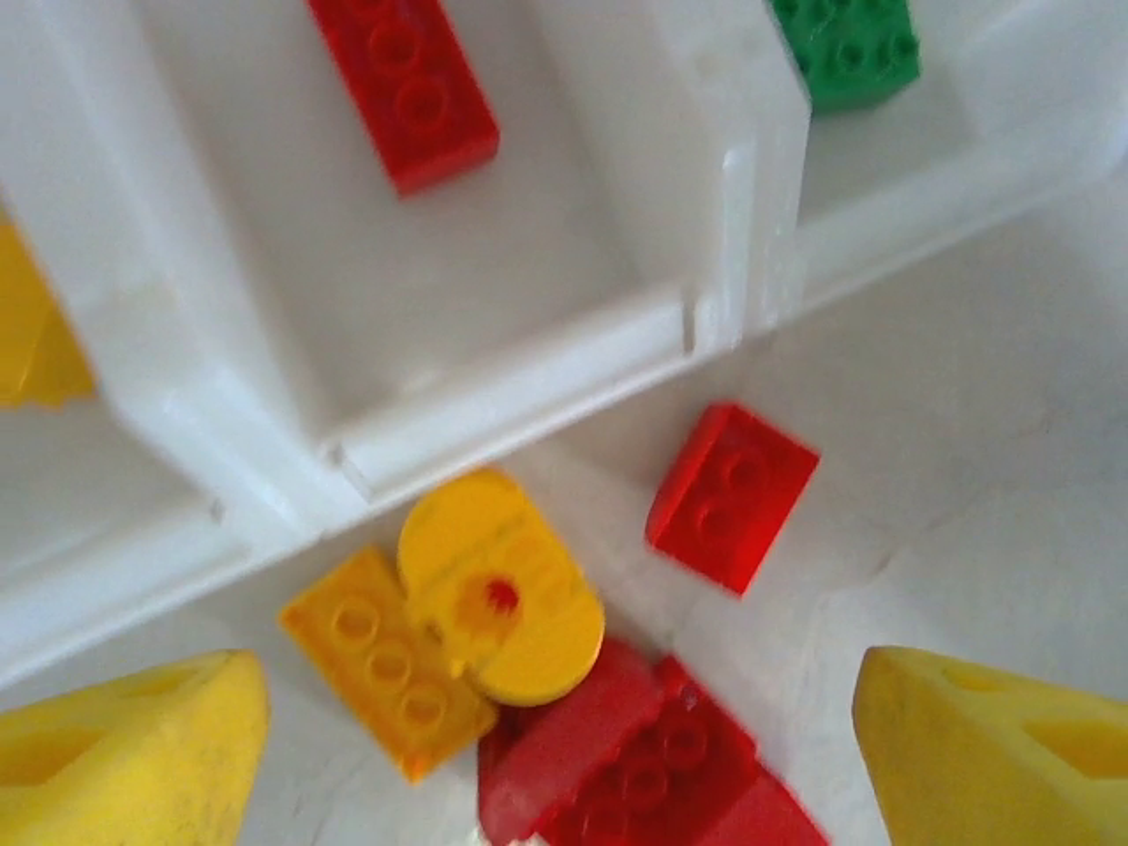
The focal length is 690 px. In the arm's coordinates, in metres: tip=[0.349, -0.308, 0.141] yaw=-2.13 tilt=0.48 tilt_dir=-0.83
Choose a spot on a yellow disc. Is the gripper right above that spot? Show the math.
Yellow disc: pixel (487, 571)
Spot straight below the gripper: (511, 564)
Gap right in the picture: about -0.006 m
Gap up in the picture: about -0.001 m
Picture right, in the arm's axes = (cos(yaw), sin(yaw)) = (cos(-2.13), sin(-2.13)) = (-0.531, -0.848)
Picture up, in the arm's axes = (-sin(yaw), cos(yaw)) = (0.848, -0.531)
Move = gap right * picture right + gap up * picture up = -0.006 * (-0.531, -0.848) + (-0.001) * (0.848, -0.531) = (0.002, 0.006) m
New position = tip + move = (0.349, -0.308) + (0.002, 0.006) = (0.351, -0.302) m
Length of the move = sqrt(0.002^2 + 0.006^2) = 0.006 m
Lined up (within 0.02 m)? 0.006 < 0.02, so yes
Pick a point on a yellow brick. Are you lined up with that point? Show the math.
Yellow brick: pixel (349, 626)
Spot straight below the gripper: (511, 564)
Gap right in the picture: about -0.045 m
Gap up in the picture: about -0.021 m
Picture right, in the arm's axes = (cos(yaw), sin(yaw)) = (cos(-2.13), sin(-2.13)) = (-0.531, -0.848)
Picture up, in the arm's axes = (-sin(yaw), cos(yaw)) = (0.848, -0.531)
Move = gap right * picture right + gap up * picture up = -0.045 * (-0.531, -0.848) + (-0.021) * (0.848, -0.531) = (0.006, 0.049) m
New position = tip + move = (0.349, -0.308) + (0.006, 0.049) = (0.355, -0.259) m
Length of the move = sqrt(0.006^2 + 0.049^2) = 0.049 m
Lined up (within 0.02 m)? 0.049 >= 0.02, so no
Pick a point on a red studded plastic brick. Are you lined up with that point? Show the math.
Red studded plastic brick: pixel (413, 87)
Spot straight below the gripper: (511, 564)
Gap right in the picture: about -0.024 m
Gap up in the picture: about 0.125 m
Picture right, in the arm's axes = (cos(yaw), sin(yaw)) = (cos(-2.13), sin(-2.13)) = (-0.531, -0.848)
Picture up, in the arm's axes = (-sin(yaw), cos(yaw)) = (0.848, -0.531)
Move = gap right * picture right + gap up * picture up = -0.024 * (-0.531, -0.848) + 0.125 * (0.848, -0.531) = (0.119, -0.046) m
New position = tip + move = (0.349, -0.308) + (0.119, -0.046) = (0.468, -0.354) m
Length of the move = sqrt(0.119^2 + (-0.046)^2) = 0.128 m
Lined up (within 0.02 m)? 0.128 >= 0.02, so no
